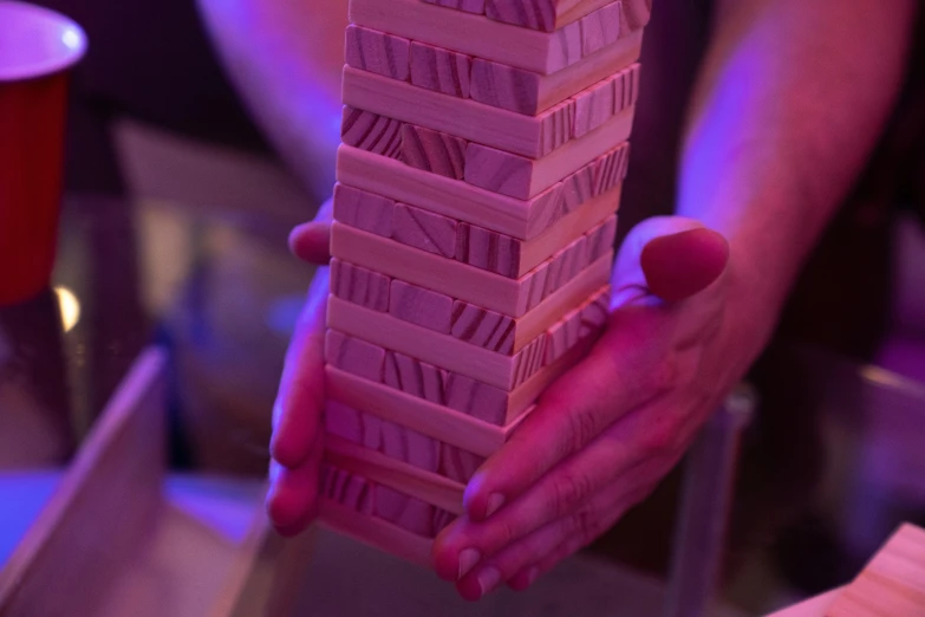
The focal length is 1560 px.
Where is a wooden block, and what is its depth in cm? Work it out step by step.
Position in the image: (449, 272)
Endpoints: (331, 246), (555, 291)
Size in the image = √((555 - 331)² + (291 - 246)²) = 228 px
Actual size ≈ 8.5 cm
Depth = focal length × actual size / size in the image = 1560 × 8.5 / 228 = 58.2 cm
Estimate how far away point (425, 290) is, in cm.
58.2
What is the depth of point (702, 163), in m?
0.783
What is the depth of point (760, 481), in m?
0.844
